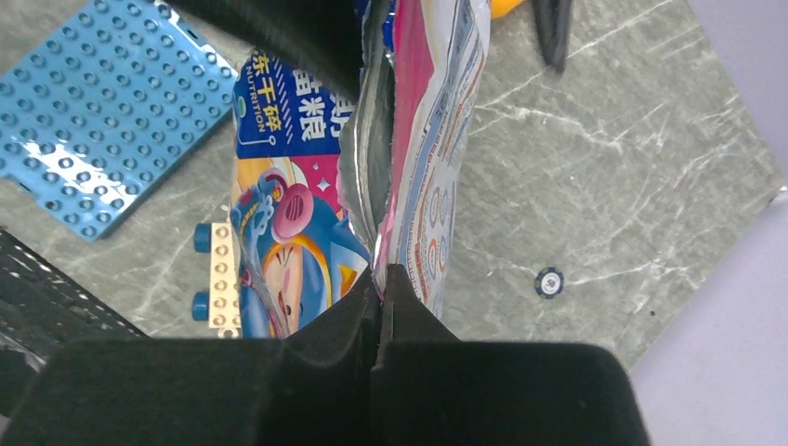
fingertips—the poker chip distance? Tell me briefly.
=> approx 15 inches
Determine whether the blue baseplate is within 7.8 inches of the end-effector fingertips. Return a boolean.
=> False
